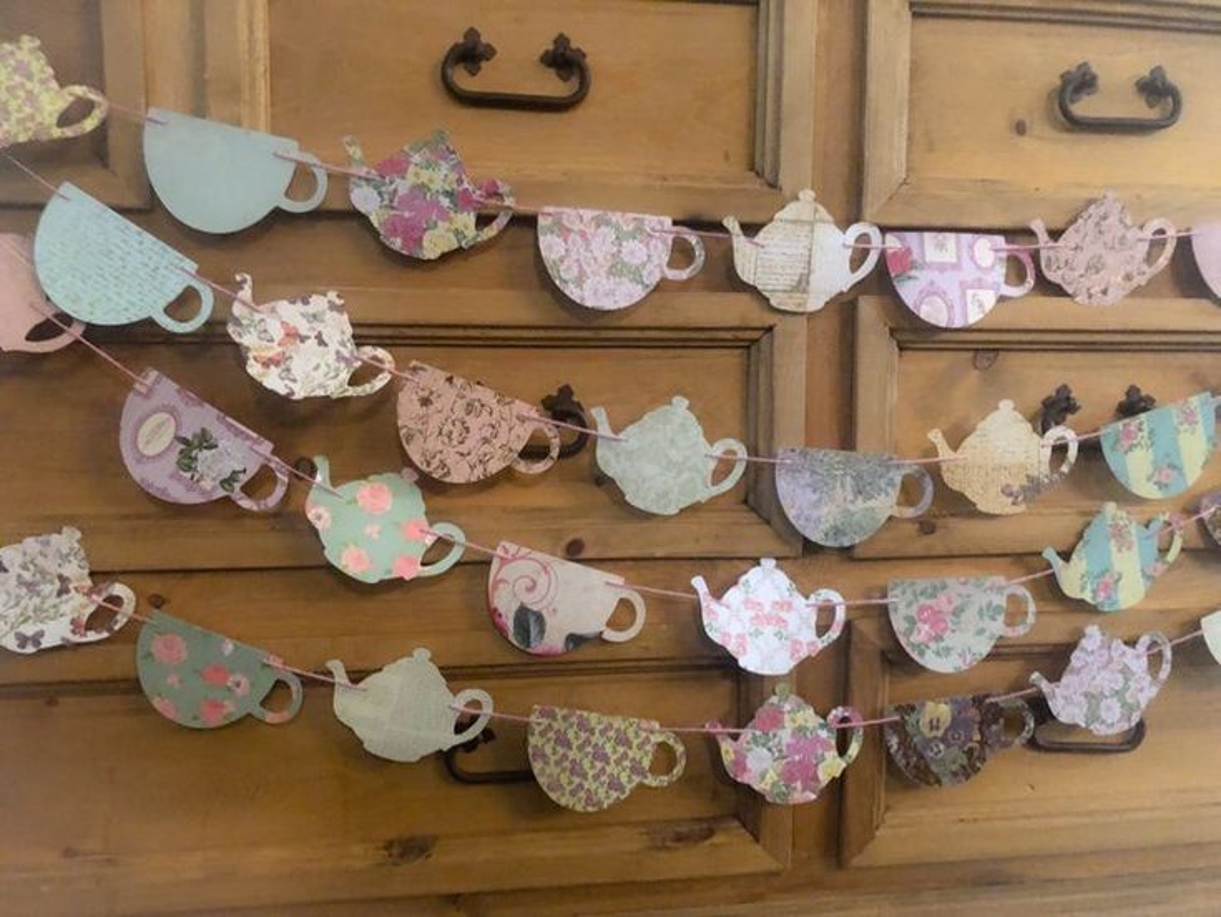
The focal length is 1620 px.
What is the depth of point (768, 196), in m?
1.044
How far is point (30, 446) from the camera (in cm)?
99.8
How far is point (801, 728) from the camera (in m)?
1.069
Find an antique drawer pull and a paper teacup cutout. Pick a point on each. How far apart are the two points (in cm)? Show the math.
Antique drawer pull: pixel (529, 102), depth ≈ 101.4 cm
Paper teacup cutout: pixel (223, 171), depth ≈ 98.1 cm
Difference in the image plane ≈ 19.0 cm
Depth difference = 101.4 − 98.1 = 3.3 cm
Straight-line distance = √(difference in the image plane² + depth difference²) = √(19.0² + 3.3²) = 19.3 cm
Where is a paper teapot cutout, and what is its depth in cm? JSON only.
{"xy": [406, 708], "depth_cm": 103.1}
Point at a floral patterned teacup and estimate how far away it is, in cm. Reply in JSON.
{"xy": [191, 447], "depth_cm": 99.4}
